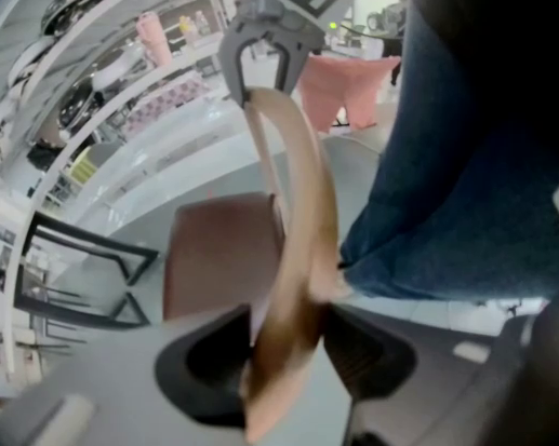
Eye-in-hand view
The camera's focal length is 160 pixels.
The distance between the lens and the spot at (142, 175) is 179.2 centimeters.
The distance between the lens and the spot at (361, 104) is 93.7 centimeters.
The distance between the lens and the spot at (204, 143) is 179.3 centimeters.
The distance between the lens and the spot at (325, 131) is 111.3 centimeters.
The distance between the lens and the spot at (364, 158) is 98.9 centimeters.
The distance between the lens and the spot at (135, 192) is 141.2 centimeters.
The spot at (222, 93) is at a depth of 96.5 centimeters.
